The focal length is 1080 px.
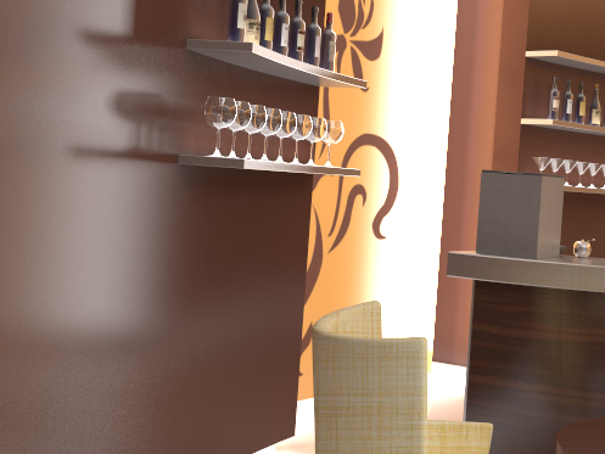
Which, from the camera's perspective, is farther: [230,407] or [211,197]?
[230,407]

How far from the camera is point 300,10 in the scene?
4.69 m

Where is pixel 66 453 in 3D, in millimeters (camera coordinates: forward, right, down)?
(3189, -660, 638)

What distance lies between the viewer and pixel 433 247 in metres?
7.69

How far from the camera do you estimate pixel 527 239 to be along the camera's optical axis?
4.25m

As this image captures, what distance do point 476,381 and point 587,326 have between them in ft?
1.66

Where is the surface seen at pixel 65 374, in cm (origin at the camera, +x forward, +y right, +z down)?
(311, -65, 41)

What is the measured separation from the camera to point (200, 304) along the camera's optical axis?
171 inches

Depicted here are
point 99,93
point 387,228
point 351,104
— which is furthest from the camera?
point 387,228

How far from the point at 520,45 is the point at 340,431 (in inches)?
190

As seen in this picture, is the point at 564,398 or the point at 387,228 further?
the point at 387,228

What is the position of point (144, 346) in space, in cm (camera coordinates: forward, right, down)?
(384, -54, 41)

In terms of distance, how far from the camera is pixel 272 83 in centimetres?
481

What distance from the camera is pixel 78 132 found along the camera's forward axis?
9.98 feet

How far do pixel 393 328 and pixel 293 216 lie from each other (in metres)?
2.45

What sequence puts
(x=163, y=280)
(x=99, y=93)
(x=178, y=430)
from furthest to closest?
(x=178, y=430) > (x=163, y=280) > (x=99, y=93)

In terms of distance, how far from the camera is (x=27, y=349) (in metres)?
2.76

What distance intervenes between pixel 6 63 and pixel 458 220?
603cm

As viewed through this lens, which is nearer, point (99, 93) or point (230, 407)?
point (99, 93)

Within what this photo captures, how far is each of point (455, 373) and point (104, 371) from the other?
4.72m

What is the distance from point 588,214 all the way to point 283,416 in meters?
3.33

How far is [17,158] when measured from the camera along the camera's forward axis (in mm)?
2544

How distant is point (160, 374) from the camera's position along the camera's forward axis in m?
4.01
